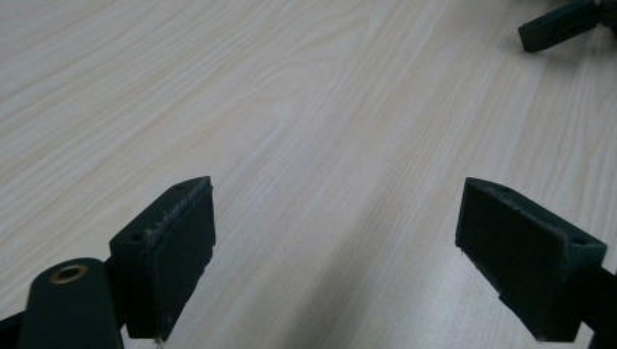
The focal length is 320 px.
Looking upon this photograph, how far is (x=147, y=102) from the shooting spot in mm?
188

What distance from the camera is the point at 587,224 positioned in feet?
0.533

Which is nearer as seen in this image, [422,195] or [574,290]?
[574,290]

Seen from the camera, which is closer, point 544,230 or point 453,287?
point 544,230

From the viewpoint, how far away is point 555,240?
0.065 metres

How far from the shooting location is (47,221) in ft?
0.485

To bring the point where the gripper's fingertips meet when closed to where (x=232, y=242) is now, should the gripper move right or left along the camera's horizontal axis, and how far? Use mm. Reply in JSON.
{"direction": "left", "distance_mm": 45}

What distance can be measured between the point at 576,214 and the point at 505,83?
98 millimetres

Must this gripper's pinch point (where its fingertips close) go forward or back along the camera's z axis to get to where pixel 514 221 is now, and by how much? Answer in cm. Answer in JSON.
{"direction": "back", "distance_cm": 3.9}

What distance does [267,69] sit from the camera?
8.21 inches

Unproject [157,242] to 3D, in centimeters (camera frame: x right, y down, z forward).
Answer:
(-3.2, 1.4, 6.6)

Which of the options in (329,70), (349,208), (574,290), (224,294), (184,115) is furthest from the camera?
(329,70)

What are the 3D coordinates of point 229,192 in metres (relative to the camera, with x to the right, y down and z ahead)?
(-0.040, 0.009, 0.160)

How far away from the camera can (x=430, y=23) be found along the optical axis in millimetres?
246

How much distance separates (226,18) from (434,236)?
209 mm

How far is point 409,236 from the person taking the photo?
0.154 metres

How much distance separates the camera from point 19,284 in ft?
0.437

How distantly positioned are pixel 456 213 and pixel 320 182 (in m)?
0.071

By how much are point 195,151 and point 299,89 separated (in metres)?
0.075

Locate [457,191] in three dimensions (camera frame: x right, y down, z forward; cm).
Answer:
(8.0, 0.9, 16.9)

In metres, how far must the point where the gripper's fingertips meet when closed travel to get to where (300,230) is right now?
0.046

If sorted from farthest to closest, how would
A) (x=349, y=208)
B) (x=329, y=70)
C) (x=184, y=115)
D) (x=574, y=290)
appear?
1. (x=329, y=70)
2. (x=184, y=115)
3. (x=349, y=208)
4. (x=574, y=290)

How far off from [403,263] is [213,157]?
11.1cm

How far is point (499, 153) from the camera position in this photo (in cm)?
18.4

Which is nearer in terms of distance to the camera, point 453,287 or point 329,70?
point 453,287

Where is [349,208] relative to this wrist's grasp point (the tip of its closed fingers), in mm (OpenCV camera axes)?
(11, 10, 46)

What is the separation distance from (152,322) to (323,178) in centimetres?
11.3
